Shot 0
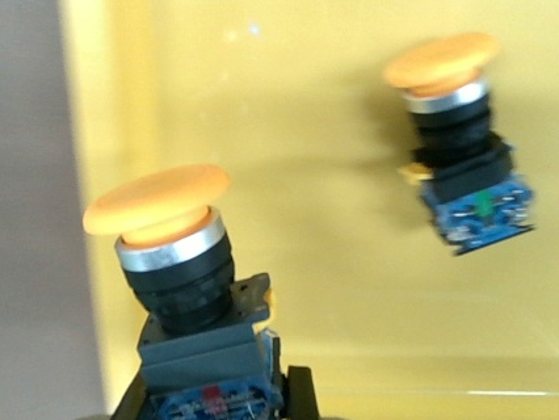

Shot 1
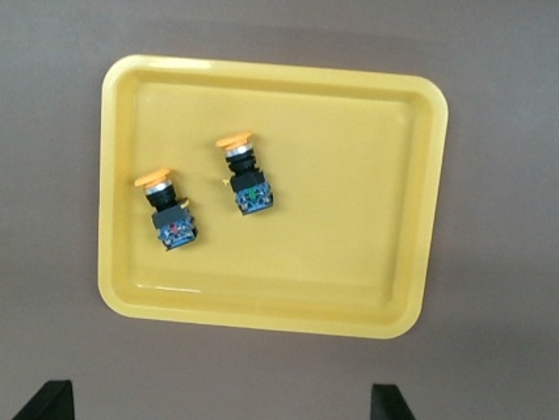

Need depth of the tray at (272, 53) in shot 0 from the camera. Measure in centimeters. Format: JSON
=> {"value_cm": 20.1}
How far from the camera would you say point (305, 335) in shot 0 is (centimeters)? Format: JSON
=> {"value_cm": 25.1}
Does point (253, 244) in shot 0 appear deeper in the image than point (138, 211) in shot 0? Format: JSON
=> {"value": true}
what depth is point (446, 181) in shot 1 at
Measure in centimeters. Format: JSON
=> {"value_cm": 52.7}
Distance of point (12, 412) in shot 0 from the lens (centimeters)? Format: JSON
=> {"value_cm": 26.5}
